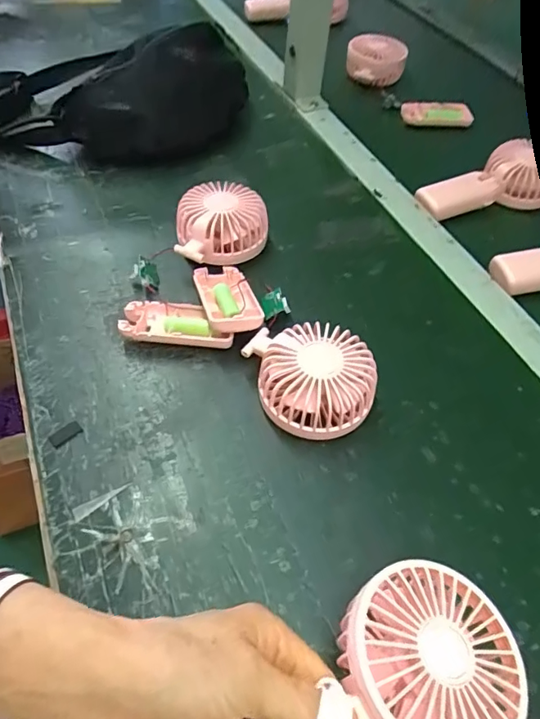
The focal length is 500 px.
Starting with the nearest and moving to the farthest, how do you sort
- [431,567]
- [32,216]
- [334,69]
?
[431,567], [32,216], [334,69]

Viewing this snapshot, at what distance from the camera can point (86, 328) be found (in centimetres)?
43.1

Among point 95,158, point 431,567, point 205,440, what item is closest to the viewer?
point 431,567

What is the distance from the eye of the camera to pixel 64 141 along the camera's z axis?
57.3cm

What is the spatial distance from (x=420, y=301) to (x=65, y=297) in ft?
1.070

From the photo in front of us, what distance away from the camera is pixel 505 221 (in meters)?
0.584

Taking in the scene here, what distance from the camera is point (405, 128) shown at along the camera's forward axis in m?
0.724

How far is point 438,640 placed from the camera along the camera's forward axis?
244mm

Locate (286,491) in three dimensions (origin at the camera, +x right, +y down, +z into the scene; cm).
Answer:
(1.2, 9.3, 35.0)

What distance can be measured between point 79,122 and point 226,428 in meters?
0.417

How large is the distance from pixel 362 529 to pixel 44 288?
0.343 metres

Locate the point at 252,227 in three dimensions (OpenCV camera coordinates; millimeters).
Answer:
(-17, -126, 479)

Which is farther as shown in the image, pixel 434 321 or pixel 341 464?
pixel 434 321

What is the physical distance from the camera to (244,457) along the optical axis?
36.8cm

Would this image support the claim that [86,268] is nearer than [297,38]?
Yes

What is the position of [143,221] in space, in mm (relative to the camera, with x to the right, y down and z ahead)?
(-131, -143, 519)

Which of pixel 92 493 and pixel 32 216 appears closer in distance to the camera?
pixel 92 493

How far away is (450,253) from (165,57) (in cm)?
39.8

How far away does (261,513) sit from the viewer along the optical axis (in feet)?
1.121

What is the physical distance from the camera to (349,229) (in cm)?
53.7

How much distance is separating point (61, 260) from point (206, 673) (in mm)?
393

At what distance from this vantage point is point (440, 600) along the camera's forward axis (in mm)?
259

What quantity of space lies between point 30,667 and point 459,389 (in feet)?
1.139
